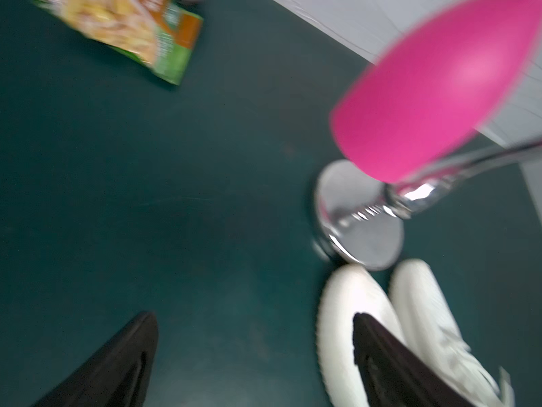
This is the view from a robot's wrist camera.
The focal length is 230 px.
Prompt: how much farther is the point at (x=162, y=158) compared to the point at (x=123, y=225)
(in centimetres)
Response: Around 3.3 cm

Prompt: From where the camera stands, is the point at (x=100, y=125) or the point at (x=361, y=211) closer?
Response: The point at (x=100, y=125)

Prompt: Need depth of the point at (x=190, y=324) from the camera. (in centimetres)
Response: Around 20.1 cm

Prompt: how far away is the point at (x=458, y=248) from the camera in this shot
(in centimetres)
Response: Around 41.0 cm

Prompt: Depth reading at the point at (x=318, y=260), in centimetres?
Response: Around 27.9 cm

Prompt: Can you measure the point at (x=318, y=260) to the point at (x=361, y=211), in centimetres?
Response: Around 8.2 cm

